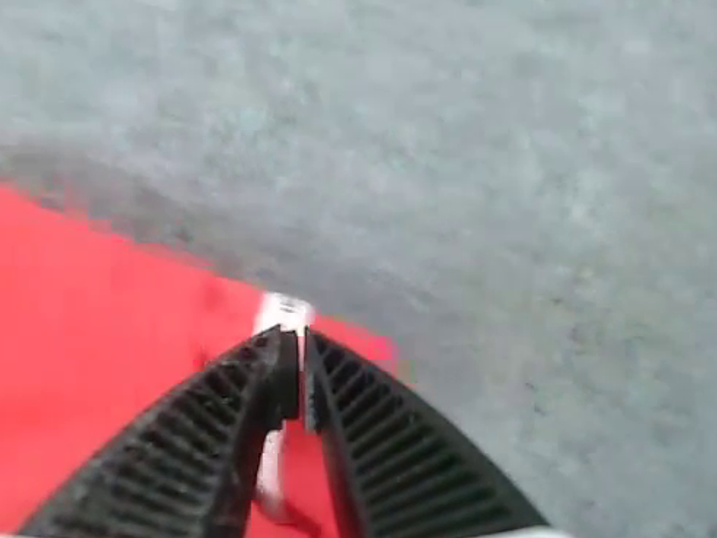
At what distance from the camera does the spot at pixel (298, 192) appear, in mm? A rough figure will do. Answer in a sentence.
By my estimate, the spot at pixel (298, 192) is 182 mm from the camera.
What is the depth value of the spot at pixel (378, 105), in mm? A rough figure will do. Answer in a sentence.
Seen from the camera, the spot at pixel (378, 105) lies at a depth of 183 mm.
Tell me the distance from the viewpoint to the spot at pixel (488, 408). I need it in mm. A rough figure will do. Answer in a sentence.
The scene depth at the spot at pixel (488, 408) is 192 mm.
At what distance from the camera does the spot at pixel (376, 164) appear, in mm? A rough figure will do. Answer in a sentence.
The estimated depth of the spot at pixel (376, 164) from the camera is 184 mm.
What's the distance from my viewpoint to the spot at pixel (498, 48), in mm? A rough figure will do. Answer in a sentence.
Relative to the camera, the spot at pixel (498, 48) sits at a depth of 186 mm.
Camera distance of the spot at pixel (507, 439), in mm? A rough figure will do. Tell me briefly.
The spot at pixel (507, 439) sits 194 mm from the camera.
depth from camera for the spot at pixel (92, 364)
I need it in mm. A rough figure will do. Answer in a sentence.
The range from the camera to the spot at pixel (92, 364) is 167 mm.
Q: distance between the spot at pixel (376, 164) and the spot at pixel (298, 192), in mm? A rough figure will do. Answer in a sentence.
The actual distance between the spot at pixel (376, 164) and the spot at pixel (298, 192) is close to 23 mm.
